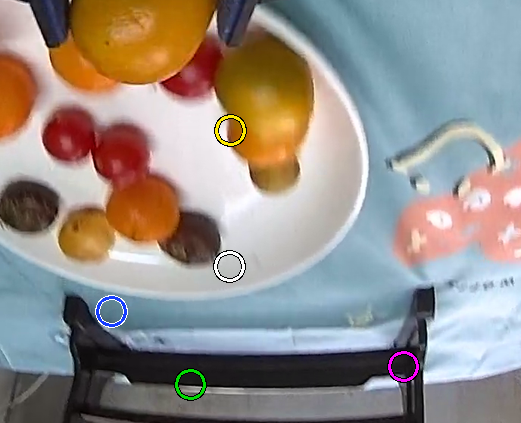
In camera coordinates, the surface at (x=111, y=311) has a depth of 46 centimetres.
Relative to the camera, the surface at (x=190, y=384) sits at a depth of 45 centimetres.
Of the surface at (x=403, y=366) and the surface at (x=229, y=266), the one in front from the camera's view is the surface at (x=229, y=266).
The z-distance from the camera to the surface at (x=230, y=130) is 21 centimetres.
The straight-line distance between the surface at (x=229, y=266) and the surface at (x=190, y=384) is 19 centimetres.
